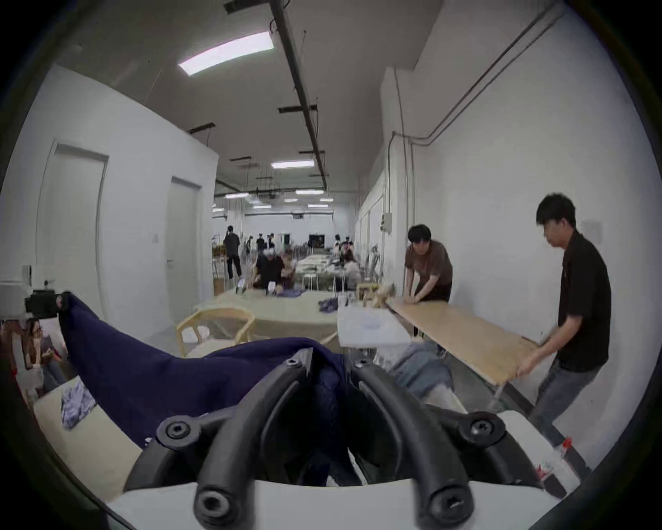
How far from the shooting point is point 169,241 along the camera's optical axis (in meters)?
2.55

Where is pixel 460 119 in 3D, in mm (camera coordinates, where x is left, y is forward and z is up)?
(-1656, 1674, 1859)

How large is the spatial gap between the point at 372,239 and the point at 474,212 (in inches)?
97.35

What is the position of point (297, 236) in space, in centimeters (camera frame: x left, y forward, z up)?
(111.7, 647.6, 96.7)

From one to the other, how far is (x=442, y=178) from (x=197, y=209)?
4.38 meters

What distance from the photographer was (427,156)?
274.4cm

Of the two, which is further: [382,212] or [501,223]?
[382,212]

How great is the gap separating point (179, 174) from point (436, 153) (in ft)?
13.89

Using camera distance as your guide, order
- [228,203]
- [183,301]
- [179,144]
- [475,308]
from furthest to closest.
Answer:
[228,203], [183,301], [179,144], [475,308]

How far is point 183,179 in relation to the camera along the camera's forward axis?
2.62 meters

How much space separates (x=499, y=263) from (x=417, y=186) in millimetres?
2298

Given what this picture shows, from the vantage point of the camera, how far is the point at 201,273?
353.9cm

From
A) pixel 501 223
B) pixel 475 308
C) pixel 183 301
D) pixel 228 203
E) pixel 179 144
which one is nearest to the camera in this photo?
pixel 501 223

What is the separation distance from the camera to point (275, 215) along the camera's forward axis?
20.857 feet

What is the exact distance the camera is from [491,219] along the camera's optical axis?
1.52 meters

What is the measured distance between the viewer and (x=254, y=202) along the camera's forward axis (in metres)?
6.18

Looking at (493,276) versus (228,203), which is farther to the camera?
(228,203)

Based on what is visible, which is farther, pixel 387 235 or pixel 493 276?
pixel 387 235

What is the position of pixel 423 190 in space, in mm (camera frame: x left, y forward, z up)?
(-1604, 3006, 1300)

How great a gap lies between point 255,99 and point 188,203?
263.4 centimetres

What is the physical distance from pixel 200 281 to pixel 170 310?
1.05 m

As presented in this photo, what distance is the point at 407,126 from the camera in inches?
111.99

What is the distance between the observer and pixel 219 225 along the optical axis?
6.21 m
